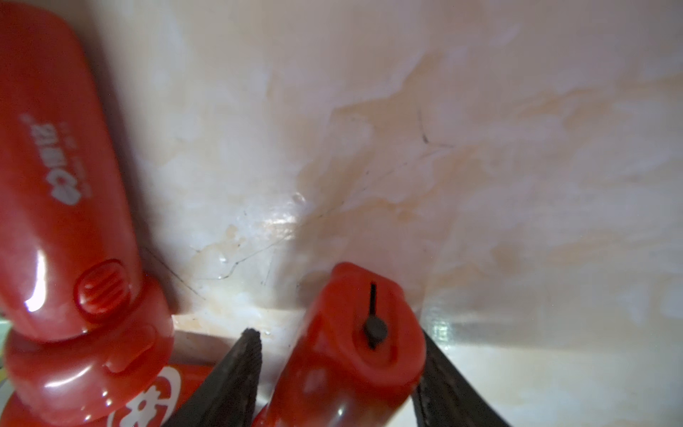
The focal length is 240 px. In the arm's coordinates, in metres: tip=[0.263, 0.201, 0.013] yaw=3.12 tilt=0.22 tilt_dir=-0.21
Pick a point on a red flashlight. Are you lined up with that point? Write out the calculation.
Red flashlight: pixel (362, 370)
Where the gripper would land: (338, 325)
Error right in the image ~ 0.013 m
Error up in the image ~ 0.031 m, ignoring height (the point only appears below the landing spot because of the viewpoint)
Image right, in the arm's axes = (cos(yaw), sin(yaw)) = (cos(3.12), sin(3.12)) = (-1.000, 0.022)
Image up, in the arm's axes = (-sin(yaw), cos(yaw)) = (-0.022, -1.000)
Move = error right * image right + error up * image up = 0.013 * (-1.000, 0.022) + 0.031 * (-0.022, -1.000) = (-0.014, -0.031) m
New position = tip + move = (0.263, 0.201) + (-0.014, -0.031) = (0.249, 0.170) m
Distance to move = sqrt((-0.014)**2 + (-0.031)**2) = 0.034 m
Lined up (within 0.02 m)? 0.034 >= 0.02, so no
